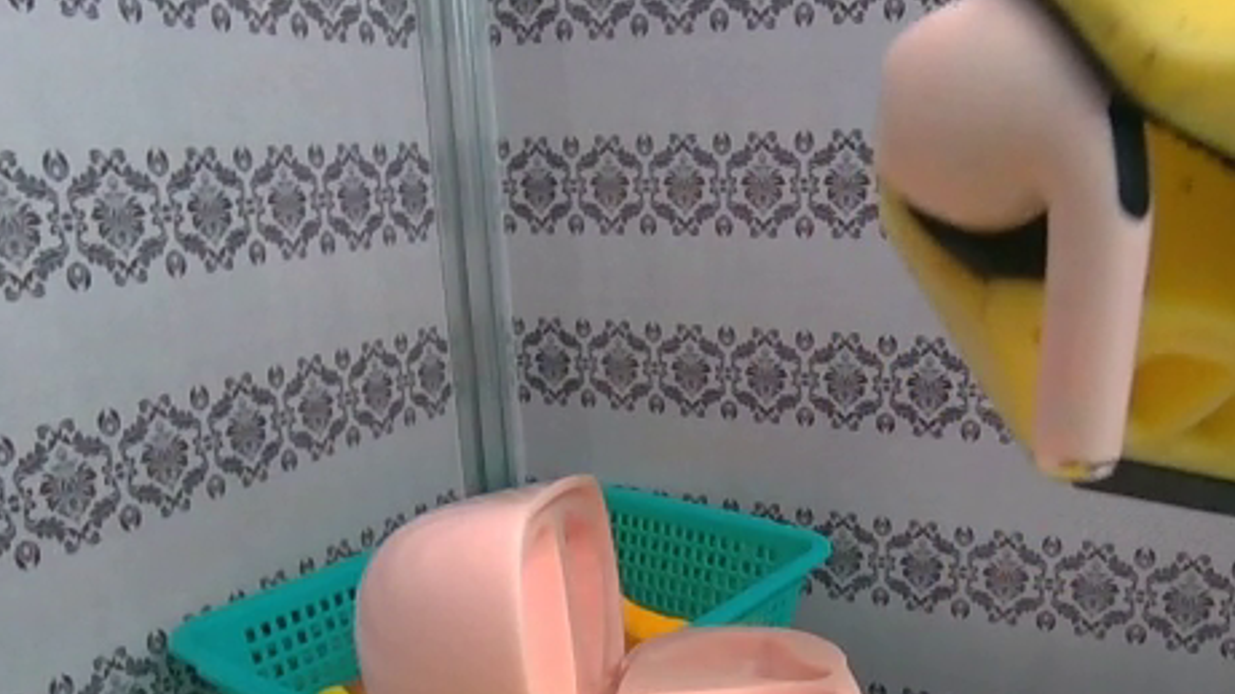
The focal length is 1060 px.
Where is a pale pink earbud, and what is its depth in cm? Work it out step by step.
Position in the image: (1000, 132)
Edges: (935, 12), (1132, 375)
Size in pixels = √((1132 − 935)² + (375 − 12)²) = 413 px
Actual size ≈ 2.7 cm
Depth = focal length × actual size ÷ size in pixels = 1060 × 2.7 ÷ 413 = 6.9 cm
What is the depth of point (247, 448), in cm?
65.9
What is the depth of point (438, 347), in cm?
81.6
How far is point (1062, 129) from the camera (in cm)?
6.6
